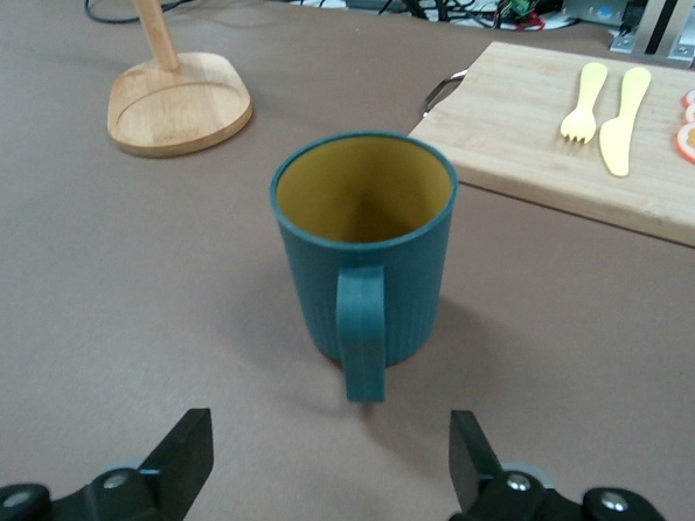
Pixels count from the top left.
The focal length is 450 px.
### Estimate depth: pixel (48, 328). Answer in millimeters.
approximately 278 mm

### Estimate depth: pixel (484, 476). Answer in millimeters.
approximately 113 mm

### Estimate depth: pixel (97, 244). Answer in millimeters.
approximately 331 mm

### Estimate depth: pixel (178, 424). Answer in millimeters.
approximately 139 mm

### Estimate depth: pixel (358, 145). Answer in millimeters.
approximately 233 mm

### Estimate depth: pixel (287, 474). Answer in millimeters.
approximately 207 mm

